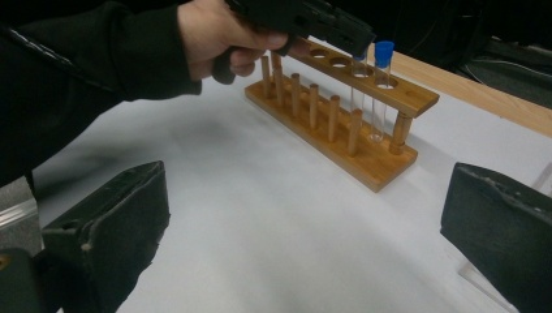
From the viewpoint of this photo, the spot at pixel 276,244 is 9.9 inches away.
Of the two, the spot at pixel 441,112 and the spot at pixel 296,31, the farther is the spot at pixel 441,112.
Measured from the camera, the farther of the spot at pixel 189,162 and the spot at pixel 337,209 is the spot at pixel 189,162.
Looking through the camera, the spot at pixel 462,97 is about 16.6 inches away.
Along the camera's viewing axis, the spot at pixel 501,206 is 2.7 inches out.
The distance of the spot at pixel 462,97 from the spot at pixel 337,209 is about 11.8 inches.
